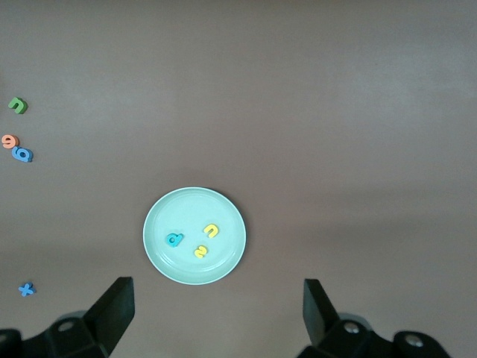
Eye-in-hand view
Q1. How far forward along the gripper's pointing direction does the blue plate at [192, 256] sit relative to the gripper's fingertips? In centimeters, please.
A1. 41 cm

Q2. You're trying to reach the blue plate. Move left or right?
A2. left

